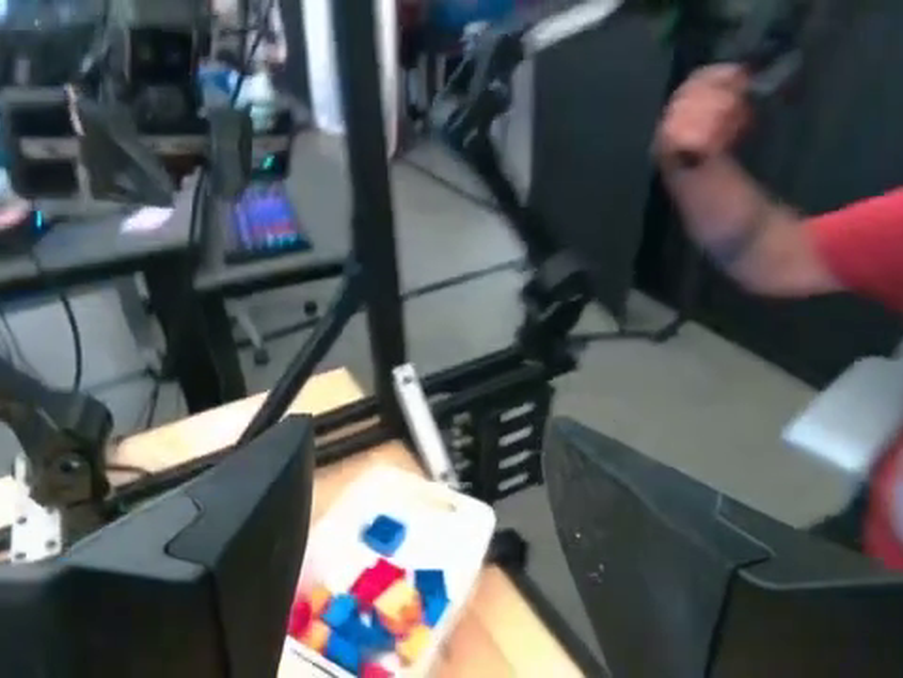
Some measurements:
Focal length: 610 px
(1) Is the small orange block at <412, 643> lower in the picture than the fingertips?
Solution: yes
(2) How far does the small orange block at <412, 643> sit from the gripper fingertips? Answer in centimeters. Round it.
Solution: 43
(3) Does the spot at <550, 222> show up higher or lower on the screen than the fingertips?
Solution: higher
